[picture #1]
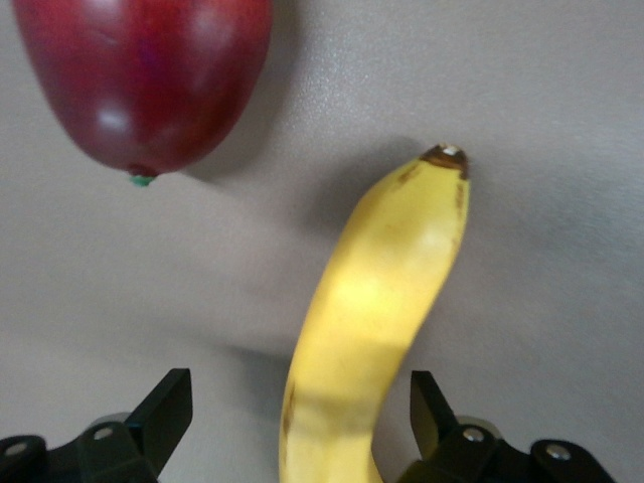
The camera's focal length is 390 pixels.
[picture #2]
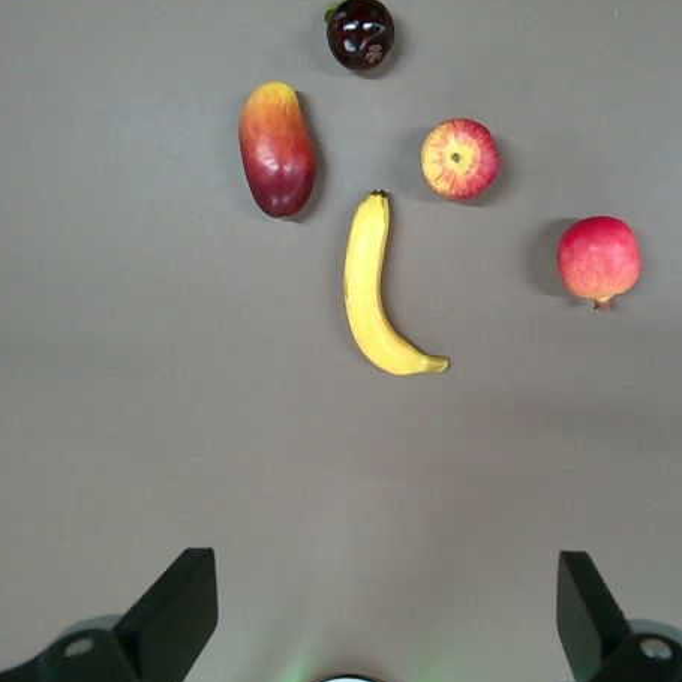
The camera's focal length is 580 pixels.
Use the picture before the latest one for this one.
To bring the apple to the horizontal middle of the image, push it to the right.
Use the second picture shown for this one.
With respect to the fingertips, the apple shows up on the right side of the frame.
